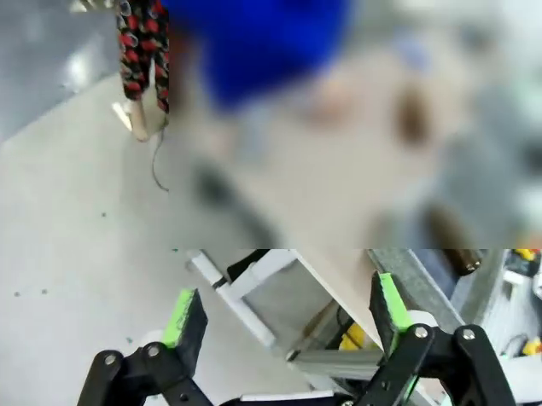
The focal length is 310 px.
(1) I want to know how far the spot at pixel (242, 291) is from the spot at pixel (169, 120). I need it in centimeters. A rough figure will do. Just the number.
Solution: 94
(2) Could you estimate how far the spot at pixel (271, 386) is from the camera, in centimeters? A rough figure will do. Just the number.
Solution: 111
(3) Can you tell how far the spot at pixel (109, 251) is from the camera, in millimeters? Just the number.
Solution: 1124
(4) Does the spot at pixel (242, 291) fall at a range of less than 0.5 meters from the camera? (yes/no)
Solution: No
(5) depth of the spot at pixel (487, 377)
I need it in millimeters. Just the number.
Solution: 65
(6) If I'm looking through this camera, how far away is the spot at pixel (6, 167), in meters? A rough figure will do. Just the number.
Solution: 1.08
